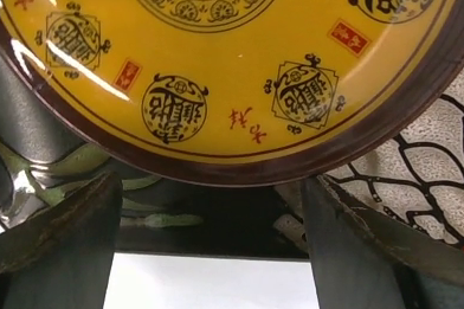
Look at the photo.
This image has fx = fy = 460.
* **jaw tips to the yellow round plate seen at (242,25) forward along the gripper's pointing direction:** 3.2cm
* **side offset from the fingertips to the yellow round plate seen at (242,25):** right 1.0cm
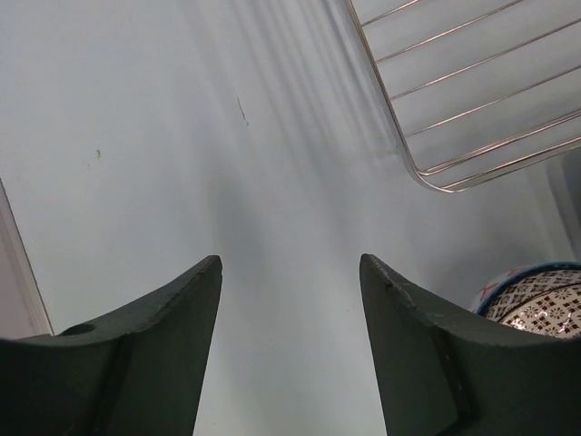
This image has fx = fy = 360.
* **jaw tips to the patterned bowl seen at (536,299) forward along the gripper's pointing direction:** 2.0cm
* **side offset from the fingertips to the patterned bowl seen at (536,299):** right 15.4cm
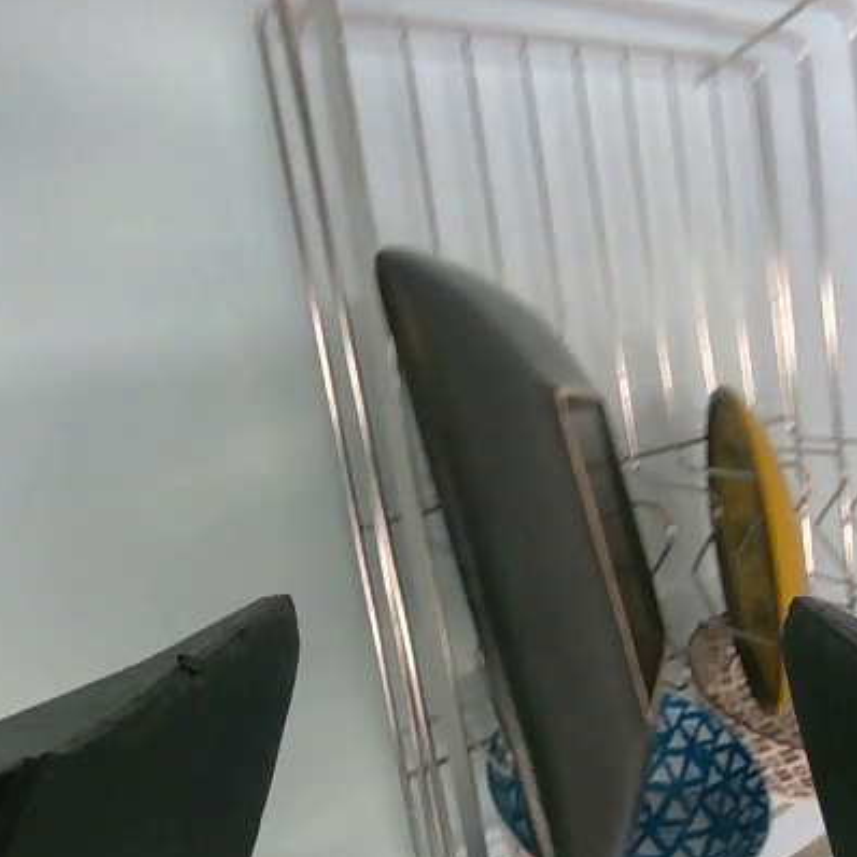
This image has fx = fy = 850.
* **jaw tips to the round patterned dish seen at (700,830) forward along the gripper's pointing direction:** 3.6cm
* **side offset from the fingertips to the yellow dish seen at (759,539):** right 9.1cm
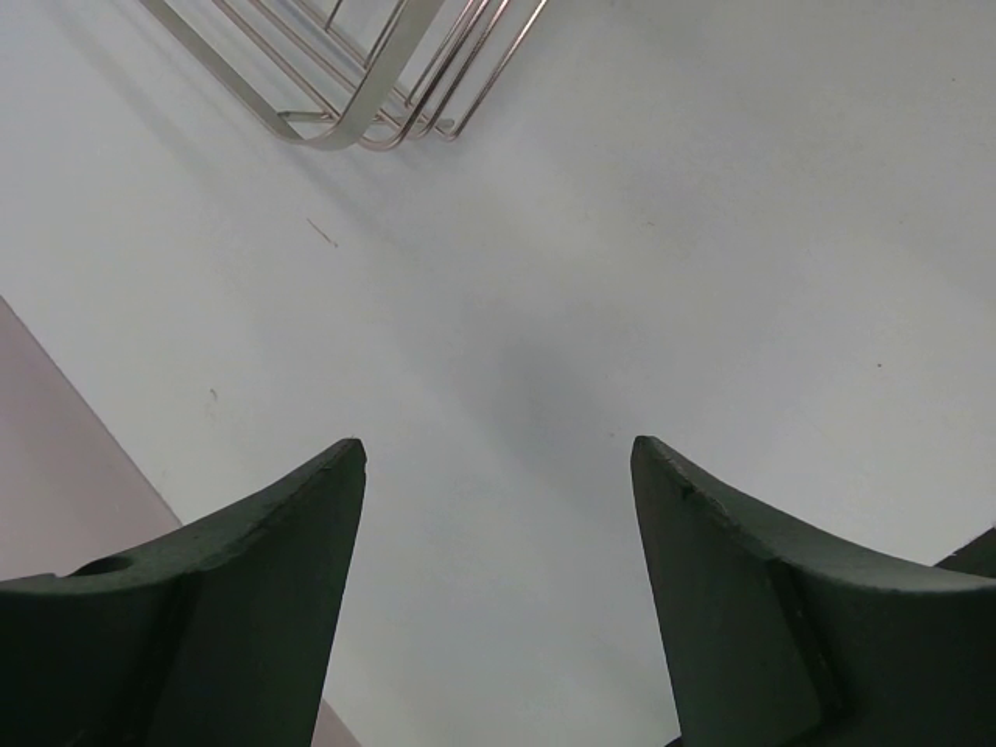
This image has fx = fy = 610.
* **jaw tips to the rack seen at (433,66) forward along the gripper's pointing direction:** 20.2cm
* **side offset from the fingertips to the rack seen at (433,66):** left 2.9cm
